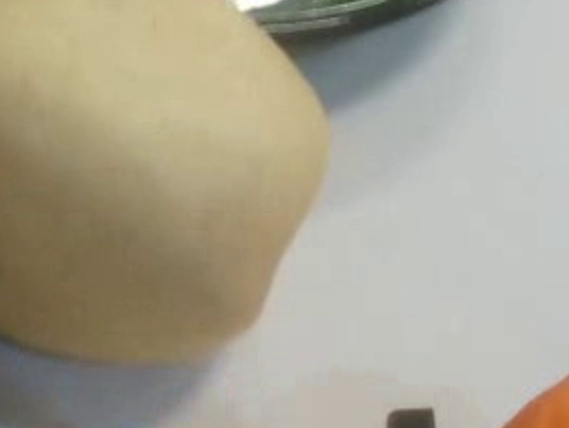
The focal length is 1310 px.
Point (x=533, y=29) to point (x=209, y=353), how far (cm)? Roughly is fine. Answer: 15
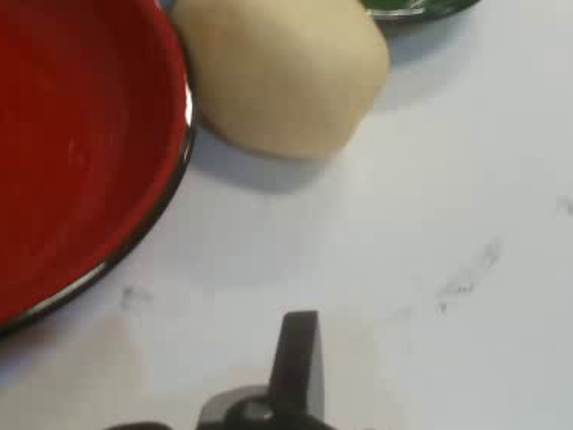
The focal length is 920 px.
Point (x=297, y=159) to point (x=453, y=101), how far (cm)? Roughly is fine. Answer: 10
